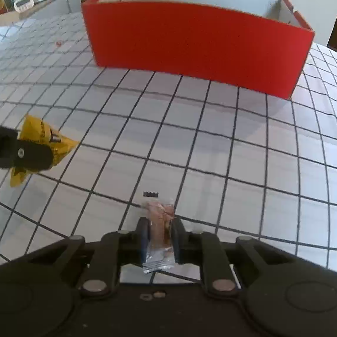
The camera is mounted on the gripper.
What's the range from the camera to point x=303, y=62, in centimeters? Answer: approx. 19.4 cm
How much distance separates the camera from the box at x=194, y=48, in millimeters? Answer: approx. 228 mm
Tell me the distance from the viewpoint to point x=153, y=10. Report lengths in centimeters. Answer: approx. 19.2 cm
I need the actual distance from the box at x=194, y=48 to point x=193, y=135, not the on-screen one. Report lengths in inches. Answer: approx. 4.2 in
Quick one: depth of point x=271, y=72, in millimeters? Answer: approx. 222 mm
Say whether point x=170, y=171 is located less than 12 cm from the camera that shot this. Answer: no
